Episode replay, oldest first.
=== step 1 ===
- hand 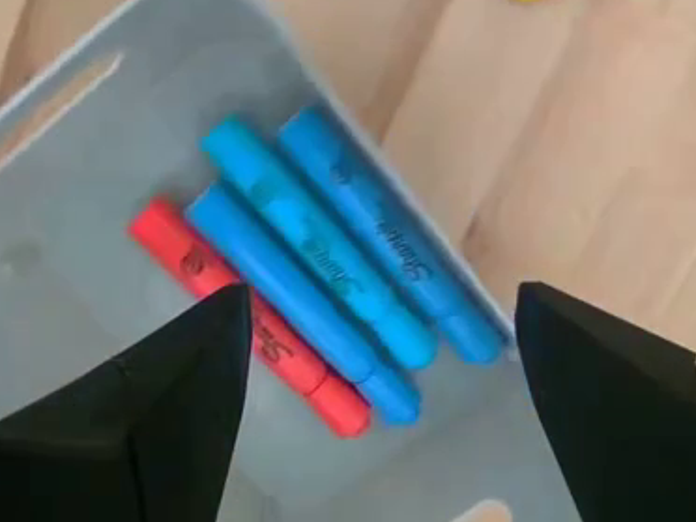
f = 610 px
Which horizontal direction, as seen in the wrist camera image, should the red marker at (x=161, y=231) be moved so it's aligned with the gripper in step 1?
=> right
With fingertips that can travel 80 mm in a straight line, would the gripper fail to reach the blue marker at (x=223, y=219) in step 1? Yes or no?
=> yes
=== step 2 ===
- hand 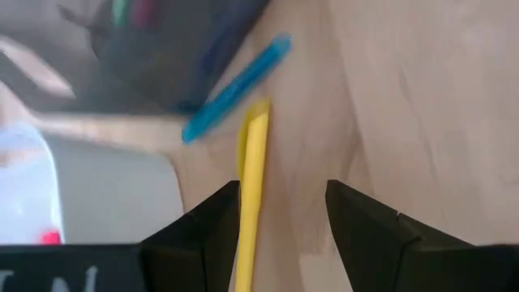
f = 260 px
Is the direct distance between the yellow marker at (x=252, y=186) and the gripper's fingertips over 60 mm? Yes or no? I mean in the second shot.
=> no
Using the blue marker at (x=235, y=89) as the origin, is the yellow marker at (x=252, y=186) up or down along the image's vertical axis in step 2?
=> down
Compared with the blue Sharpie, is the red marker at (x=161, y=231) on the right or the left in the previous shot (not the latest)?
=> left
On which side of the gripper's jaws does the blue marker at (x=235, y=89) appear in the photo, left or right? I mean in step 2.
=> left
